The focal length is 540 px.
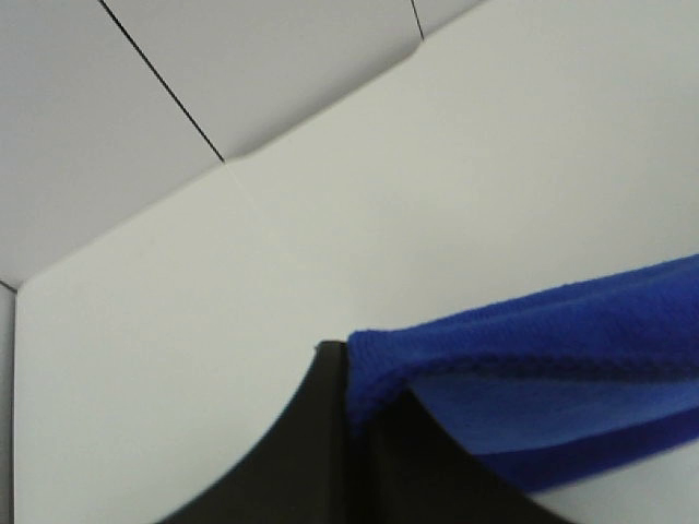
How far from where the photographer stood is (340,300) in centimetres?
63.4

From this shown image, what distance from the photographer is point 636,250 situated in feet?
1.781

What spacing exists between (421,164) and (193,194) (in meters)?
0.378

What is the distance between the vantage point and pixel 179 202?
34.45 inches

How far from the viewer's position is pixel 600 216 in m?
0.581

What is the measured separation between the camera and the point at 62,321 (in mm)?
786

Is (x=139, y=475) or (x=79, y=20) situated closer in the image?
(x=139, y=475)

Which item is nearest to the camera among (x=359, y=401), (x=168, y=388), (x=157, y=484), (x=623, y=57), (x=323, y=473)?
(x=323, y=473)

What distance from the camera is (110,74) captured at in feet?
2.441

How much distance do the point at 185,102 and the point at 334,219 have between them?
303 mm

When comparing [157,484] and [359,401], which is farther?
[157,484]

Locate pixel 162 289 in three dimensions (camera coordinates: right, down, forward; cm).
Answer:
(-25.8, 7.2, 75.4)

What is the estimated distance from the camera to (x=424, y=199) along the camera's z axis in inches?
27.12

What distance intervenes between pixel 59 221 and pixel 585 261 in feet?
2.437

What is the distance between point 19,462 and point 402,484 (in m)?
0.750

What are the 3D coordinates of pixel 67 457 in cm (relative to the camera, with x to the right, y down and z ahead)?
(-32.4, 25.4, 62.8)

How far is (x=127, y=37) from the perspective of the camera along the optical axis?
724mm
